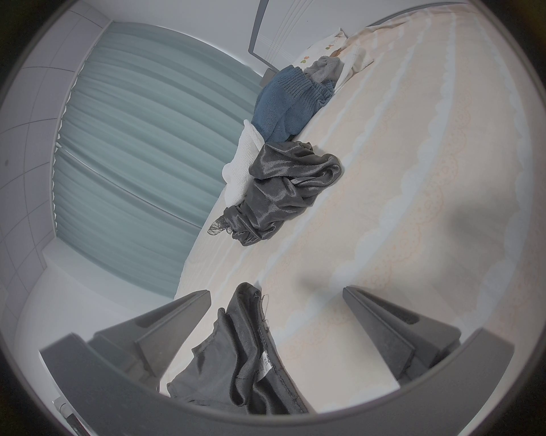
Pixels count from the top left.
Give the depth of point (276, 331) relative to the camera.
119 millimetres
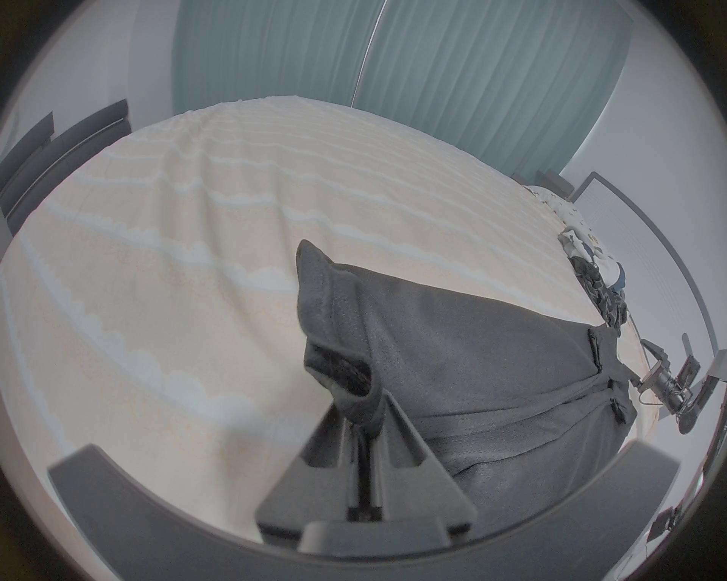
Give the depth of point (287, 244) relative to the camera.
136 millimetres
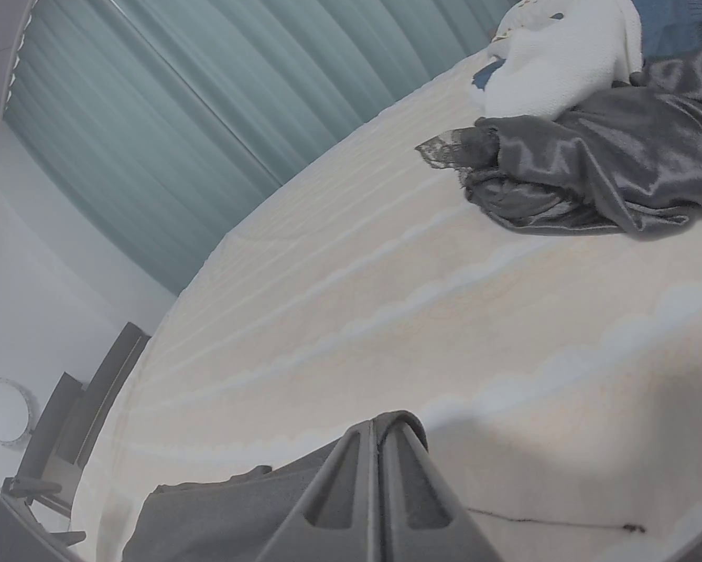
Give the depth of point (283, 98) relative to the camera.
1227 millimetres
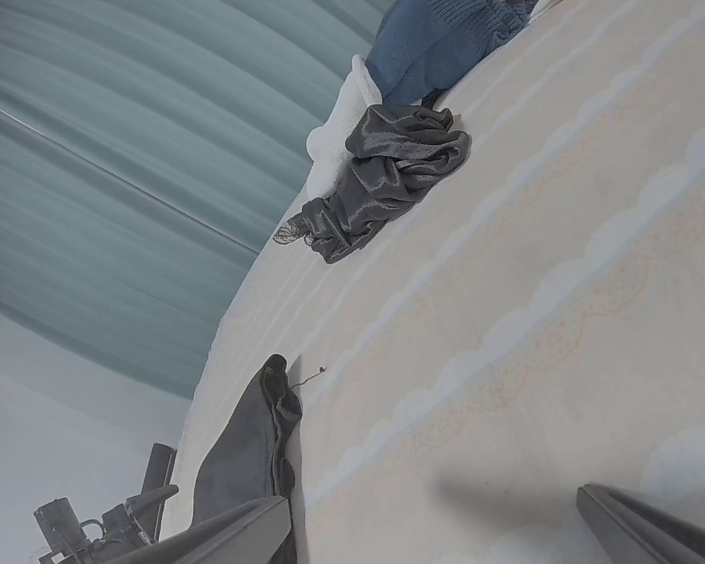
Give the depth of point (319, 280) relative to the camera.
380 millimetres
